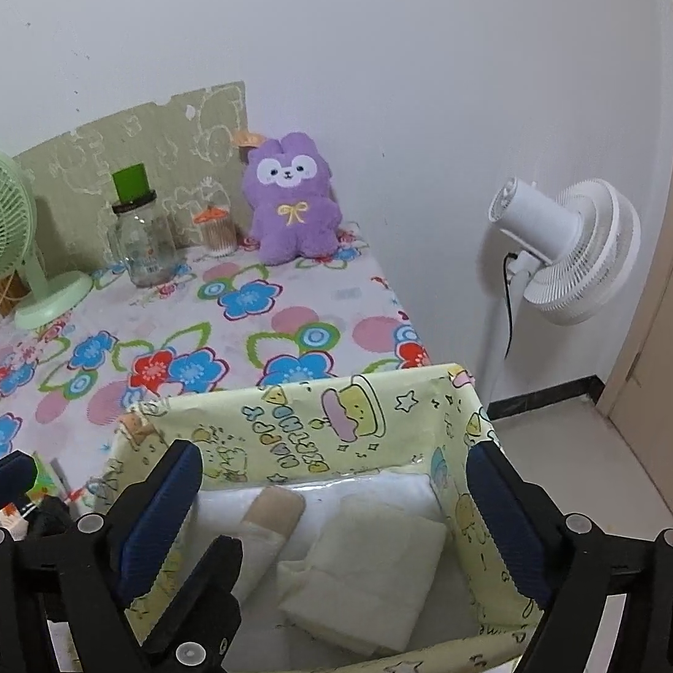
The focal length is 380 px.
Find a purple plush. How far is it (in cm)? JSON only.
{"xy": [286, 176], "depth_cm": 51.3}
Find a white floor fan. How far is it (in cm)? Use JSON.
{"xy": [580, 240], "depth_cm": 51.5}
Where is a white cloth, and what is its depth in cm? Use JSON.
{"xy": [358, 592], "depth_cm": 16.4}
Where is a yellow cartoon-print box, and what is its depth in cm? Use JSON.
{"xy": [409, 420], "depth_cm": 21.4}
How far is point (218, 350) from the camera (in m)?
0.390
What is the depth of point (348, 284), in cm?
47.7
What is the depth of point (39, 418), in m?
0.323
